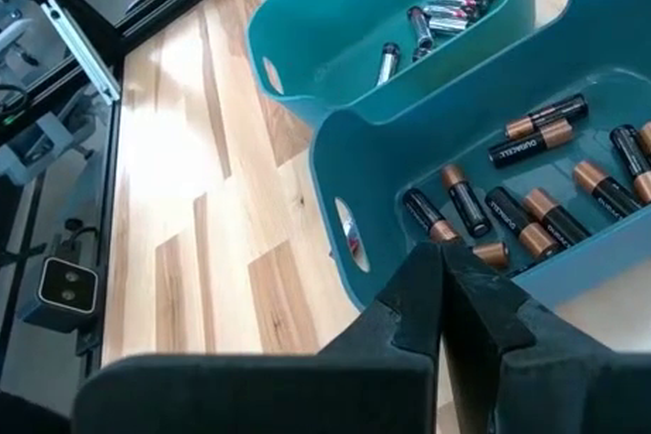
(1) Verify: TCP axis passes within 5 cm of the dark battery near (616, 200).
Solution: No.
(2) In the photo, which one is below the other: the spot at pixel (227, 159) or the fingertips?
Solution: The fingertips.
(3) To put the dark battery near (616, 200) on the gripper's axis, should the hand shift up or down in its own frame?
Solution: Down.
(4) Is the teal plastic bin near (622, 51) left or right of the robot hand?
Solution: Right.
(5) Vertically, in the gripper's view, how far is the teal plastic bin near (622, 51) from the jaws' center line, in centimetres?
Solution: Up 3.4 cm.
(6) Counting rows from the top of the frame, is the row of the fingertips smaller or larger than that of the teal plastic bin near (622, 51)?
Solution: Larger.
